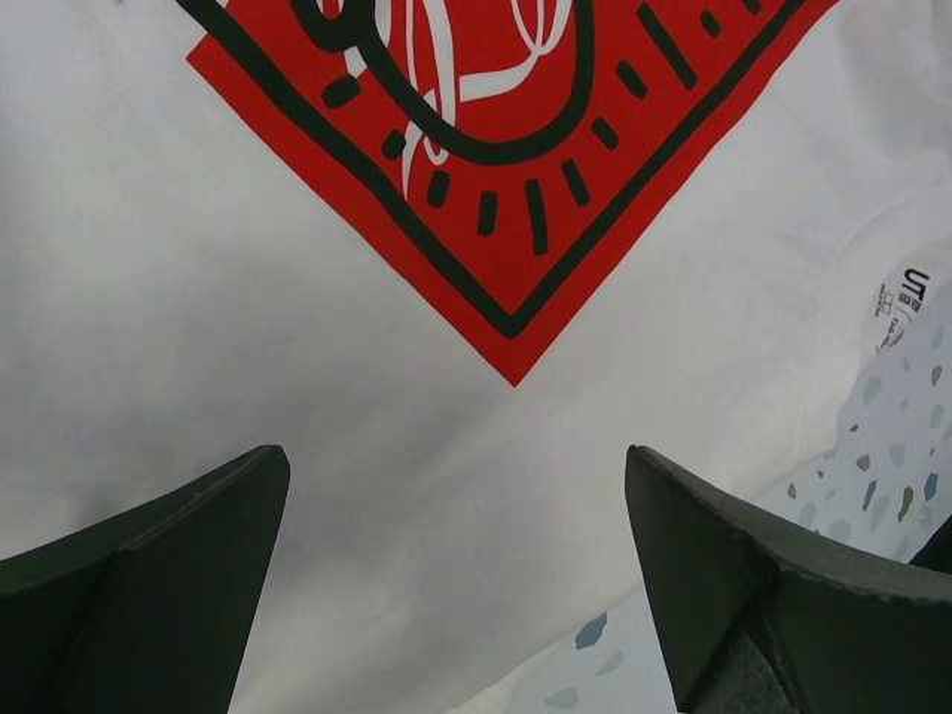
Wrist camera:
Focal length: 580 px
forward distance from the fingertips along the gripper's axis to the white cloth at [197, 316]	34 mm
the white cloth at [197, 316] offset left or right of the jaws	70 mm to the left
